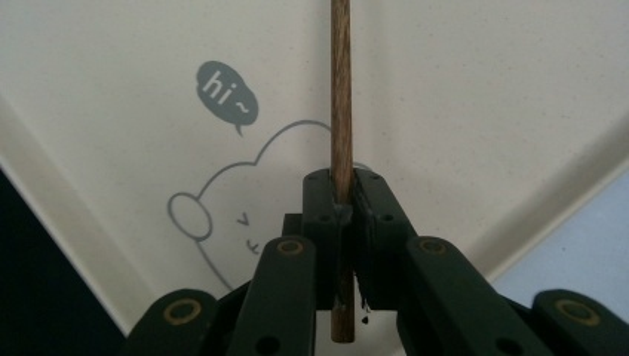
depth from camera for the point at (377, 291)
Answer in a sentence.

It's roughly 7.8 cm from the lens.

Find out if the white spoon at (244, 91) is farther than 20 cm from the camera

I don't see the white spoon anywhere in the frame.

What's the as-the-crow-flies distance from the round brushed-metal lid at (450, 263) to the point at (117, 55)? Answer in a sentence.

The camera can't see the round brushed-metal lid from here.

Compare the depth of the point at (284, 79) and the chopstick. Which is farther? Tell me briefly.

Farther: the point at (284, 79)

For this image, determine the depth of the point at (21, 146). Tell me briefly.

Maybe 13.7 cm.

